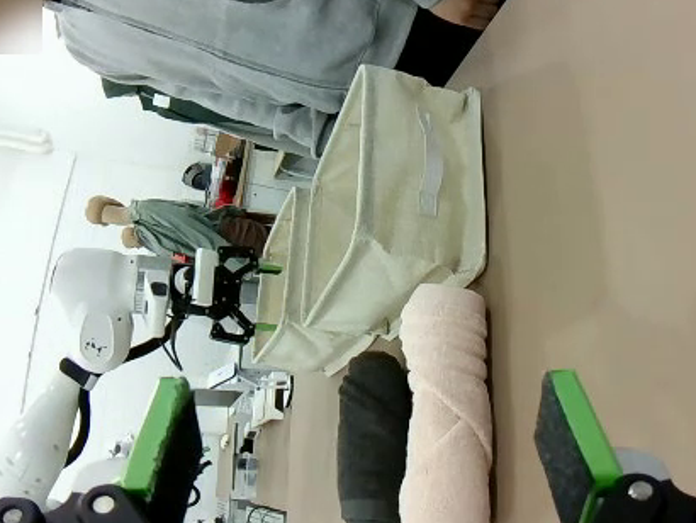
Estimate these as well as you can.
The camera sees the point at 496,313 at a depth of 21.4 inches.
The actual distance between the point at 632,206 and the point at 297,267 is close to 20.2 inches.
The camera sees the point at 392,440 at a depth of 25.6 inches.
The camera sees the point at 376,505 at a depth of 24.5 inches.
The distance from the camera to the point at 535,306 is 19.1 inches.
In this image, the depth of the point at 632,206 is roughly 15.1 inches.
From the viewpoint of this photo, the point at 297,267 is 32.4 inches away.
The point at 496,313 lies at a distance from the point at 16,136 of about 196.1 inches.
